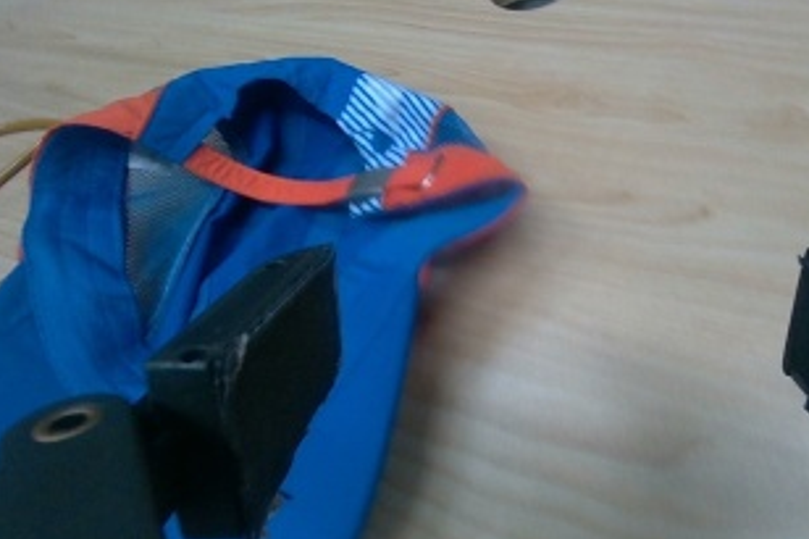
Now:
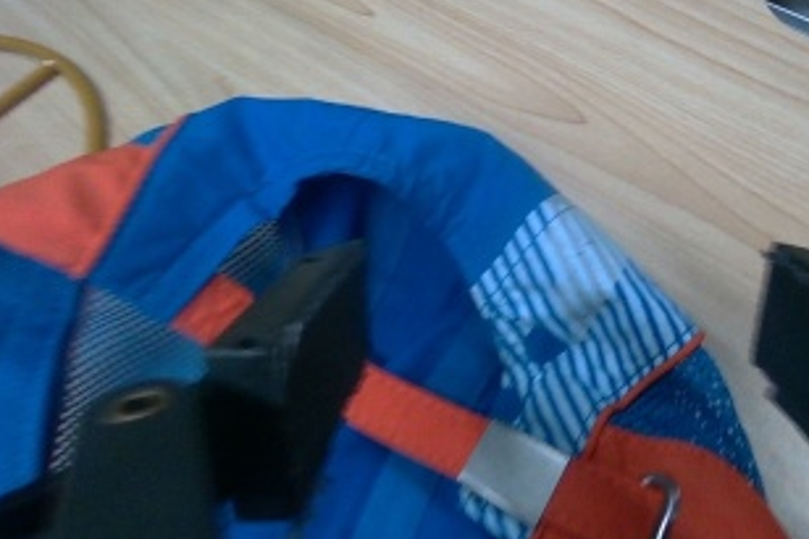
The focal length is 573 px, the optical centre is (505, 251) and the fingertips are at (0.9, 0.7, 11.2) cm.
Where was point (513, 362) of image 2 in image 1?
[369, 156]
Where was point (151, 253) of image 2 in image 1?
[169, 130]
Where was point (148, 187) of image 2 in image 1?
[160, 104]
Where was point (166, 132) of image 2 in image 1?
[163, 86]
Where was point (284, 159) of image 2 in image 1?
[228, 86]
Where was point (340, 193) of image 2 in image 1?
[265, 111]
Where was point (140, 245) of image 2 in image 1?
[162, 126]
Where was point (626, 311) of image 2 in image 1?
[411, 105]
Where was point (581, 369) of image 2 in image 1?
[400, 143]
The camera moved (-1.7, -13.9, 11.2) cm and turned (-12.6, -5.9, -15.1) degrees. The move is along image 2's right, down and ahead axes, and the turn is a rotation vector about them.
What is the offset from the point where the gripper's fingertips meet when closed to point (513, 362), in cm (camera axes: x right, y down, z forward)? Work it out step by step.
In image 1: (369, 156)
Lens distortion: small
Corrected for the turn = (369, 156) rotated by (12.6, 5.9, 15.1) degrees = (470, -3)
Shift in y = -3 - 362 = -365 px
Pixels from centre = -3 - 251 = -254 px
Depth = (focal length · move down - pixels from centre · move ahead) / shift = (573 · (-13.9) - (-254) · 11.2) / (-365) = (-7964.7 - (-2844.8)) / (-365) = -5119.9 / (-365) = 14.0 cm
Right of the camera = (x - centre x) · depth / focal length = (513 - 505) · 14.0 / 573 = 0.2 cm
Down from the camera = (y - centre y) · depth / focal length = (362 - 251) · 14.0 / 573 = 2.7 cm
Offset = (right, down, depth) - fingertips = (0.2, 2.7, 14.0) - (0.9, 0.7, 11.2) = (-0.7, 2.0, 2.8) cm
Would closing now pinch that exact spot? no
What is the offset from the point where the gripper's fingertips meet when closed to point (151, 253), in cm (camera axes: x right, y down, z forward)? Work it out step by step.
In image 1: (169, 130)
Lens distortion: small
Corrected for the turn = (169, 130) rotated by (12.6, 5.9, 15.1) degrees = (278, -81)
Shift in y = -81 - 253 = -334 px
Pixels from centre = -81 - 251 = -332 px
Depth = (focal length · move down - pixels from centre · move ahead) / shift = (573 · (-13.9) - (-332) · 11.2) / (-334) = (-7964.7 - (-3718.4)) / (-334) = -4246.3 / (-334) = 12.7 cm
Right of the camera = (x - centre x) · depth / focal length = (151 - 505) · 12.7 / 573 = -7.8 cm
Down from the camera = (y - centre y) · depth / focal length = (253 - 251) · 12.7 / 573 = 0.0 cm
Offset = (right, down, depth) - fingertips = (-7.8, 0.0, 12.7) - (0.9, 0.7, 11.2) = (-8.7, -0.7, 1.5) cm
Would closing now pinch that exact spot? no
